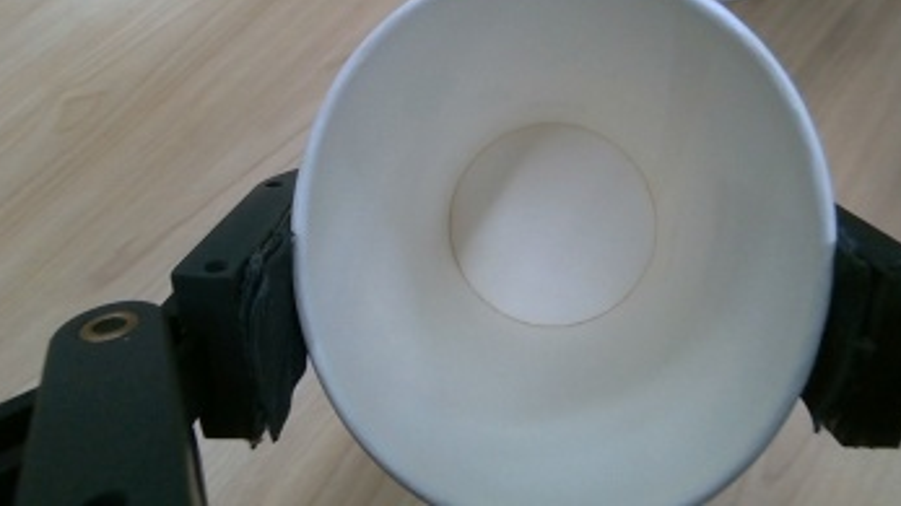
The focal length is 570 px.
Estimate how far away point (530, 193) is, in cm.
13.3
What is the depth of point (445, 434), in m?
0.083
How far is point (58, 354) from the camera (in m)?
0.061
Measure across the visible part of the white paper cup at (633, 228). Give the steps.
True span ≈ 7.2 cm
Endpoints: (294, 228), (832, 228)
Span in the image = 832 − 294 = 538 px
